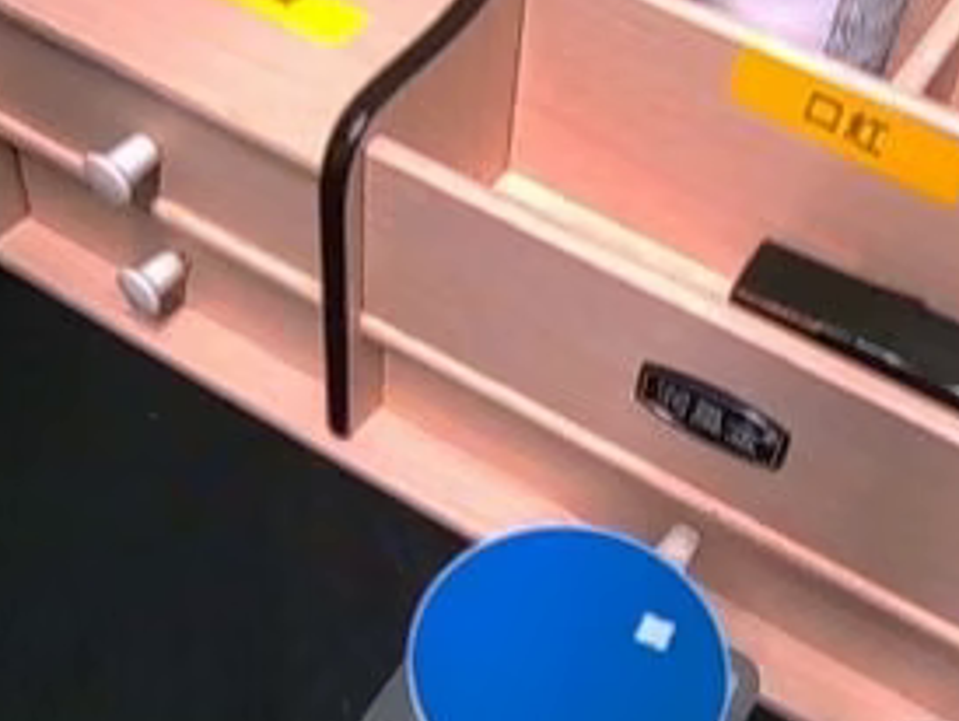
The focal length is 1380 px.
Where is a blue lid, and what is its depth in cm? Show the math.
Position in the image: (568, 652)
Edges: (407, 673), (726, 673)
Span in pixels = 726 − 407 = 319 px
True span ≈ 5.2 cm
Distance = focal length × true span ÷ span in pixels = 1380 × 5.2 ÷ 319 = 22.5 cm
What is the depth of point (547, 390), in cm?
27.1
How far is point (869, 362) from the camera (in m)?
0.269
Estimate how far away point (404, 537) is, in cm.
30.3
